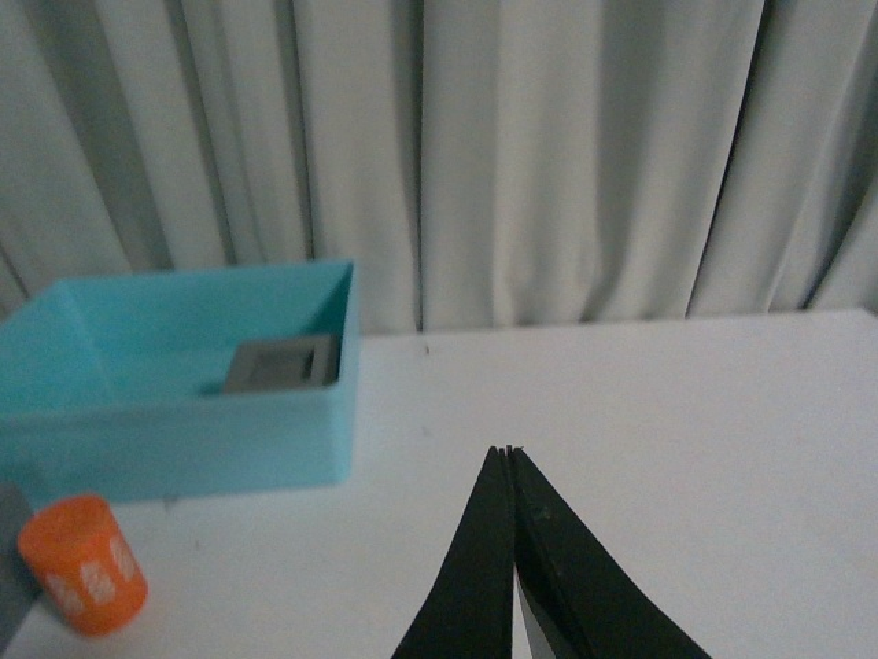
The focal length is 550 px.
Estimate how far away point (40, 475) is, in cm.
41.9
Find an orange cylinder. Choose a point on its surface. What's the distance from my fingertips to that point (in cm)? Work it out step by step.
Where the fingertips would meet: at (482, 458), depth: about 10.0 cm
Orange cylinder: at (77, 555), depth: about 31.6 cm
Ahead = object depth - fingertip depth = 31.6 - 10.0 = 21.6 cm
Right of the fingertips: about -21.9 cm
Down from the fingertips: about 10.5 cm
Distance = sqrt(ahead^2 + right^2 + down^2) = sqrt(21.6^2 + (-21.9)^2 + 10.5^2) = 32.5 cm
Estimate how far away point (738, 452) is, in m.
0.483
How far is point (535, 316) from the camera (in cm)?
66.9
